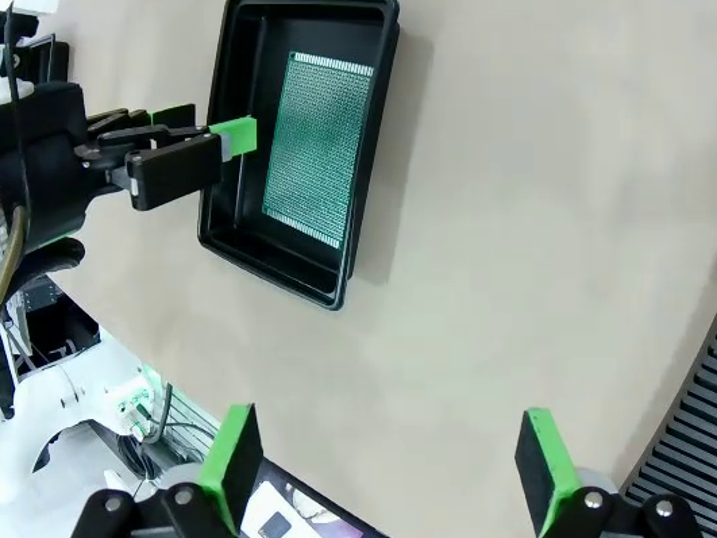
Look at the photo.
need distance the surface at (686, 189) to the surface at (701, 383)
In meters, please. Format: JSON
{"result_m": 0.096}

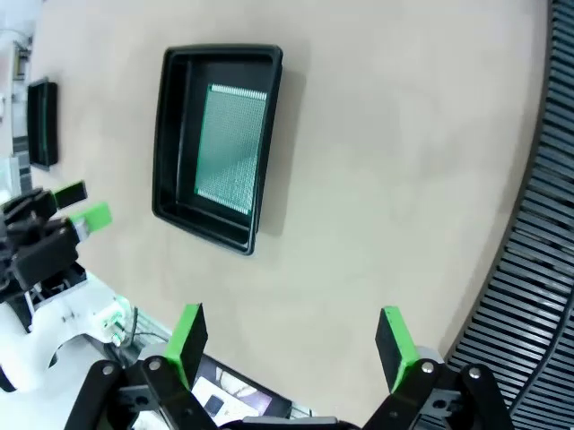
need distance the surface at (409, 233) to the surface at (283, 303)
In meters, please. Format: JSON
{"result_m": 0.152}

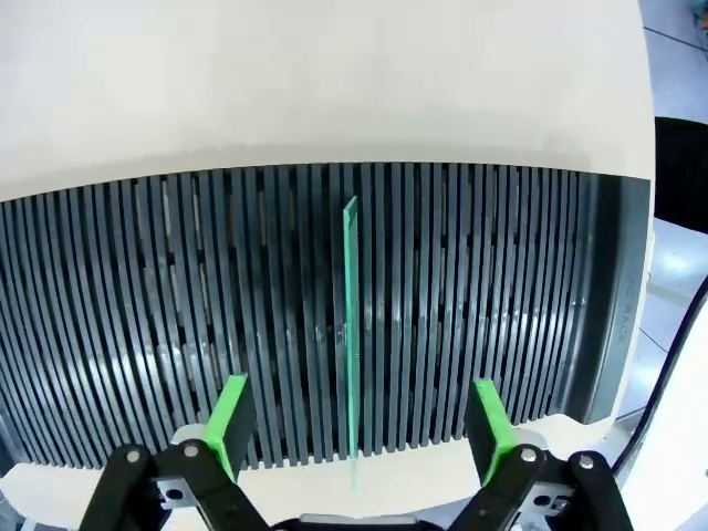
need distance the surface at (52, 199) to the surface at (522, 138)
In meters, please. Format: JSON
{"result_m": 0.277}

